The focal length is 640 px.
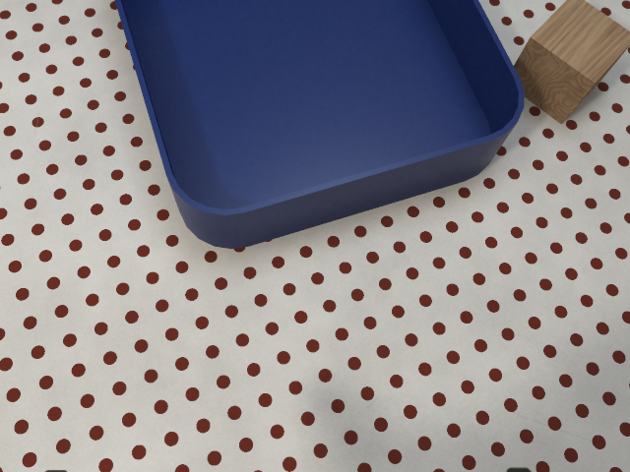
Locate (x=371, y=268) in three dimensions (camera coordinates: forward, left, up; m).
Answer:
(0.333, -0.029, -0.017)

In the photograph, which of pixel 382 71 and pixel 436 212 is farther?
pixel 382 71

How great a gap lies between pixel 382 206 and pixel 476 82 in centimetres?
9.2

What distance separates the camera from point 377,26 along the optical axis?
1.263ft

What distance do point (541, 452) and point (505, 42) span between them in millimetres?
236

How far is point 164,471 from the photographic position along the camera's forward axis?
29.3 centimetres

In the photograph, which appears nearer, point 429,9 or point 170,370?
point 170,370

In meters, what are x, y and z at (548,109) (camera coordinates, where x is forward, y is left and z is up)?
(0.370, -0.134, 0.073)

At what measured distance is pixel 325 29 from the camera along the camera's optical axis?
38.2 centimetres

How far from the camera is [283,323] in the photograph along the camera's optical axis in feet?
1.052

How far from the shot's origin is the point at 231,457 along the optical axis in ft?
0.973

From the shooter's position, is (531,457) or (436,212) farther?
(436,212)

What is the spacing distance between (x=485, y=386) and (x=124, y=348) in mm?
178

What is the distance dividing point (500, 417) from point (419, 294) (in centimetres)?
7.1

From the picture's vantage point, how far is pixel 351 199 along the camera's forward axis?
12.64 inches

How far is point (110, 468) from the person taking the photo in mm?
292

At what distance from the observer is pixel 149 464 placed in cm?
29.3
